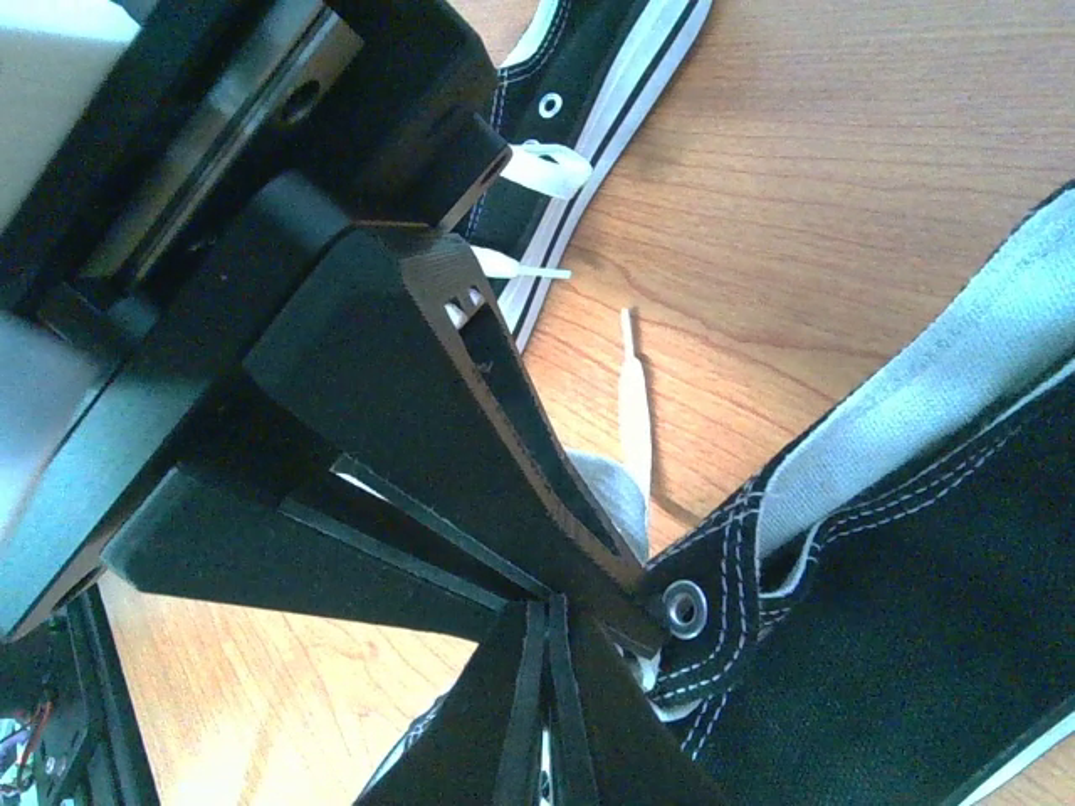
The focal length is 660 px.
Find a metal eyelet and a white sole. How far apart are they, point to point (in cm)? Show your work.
Metal eyelet: at (684, 600), depth ≈ 11.9 cm
White sole: at (524, 294), depth ≈ 24.0 cm
Offset across the image ≈ 8.1 cm
Depth offset = 24.0 − 11.9 = 12.1 cm
Total distance = √(offset across the image² + depth offset²) = √(8.1² + 12.1²) = 14.6 cm
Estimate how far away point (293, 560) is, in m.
0.082
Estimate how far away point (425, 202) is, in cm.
11.2
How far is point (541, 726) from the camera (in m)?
0.071
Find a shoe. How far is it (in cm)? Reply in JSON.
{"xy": [592, 66], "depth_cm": 22.6}
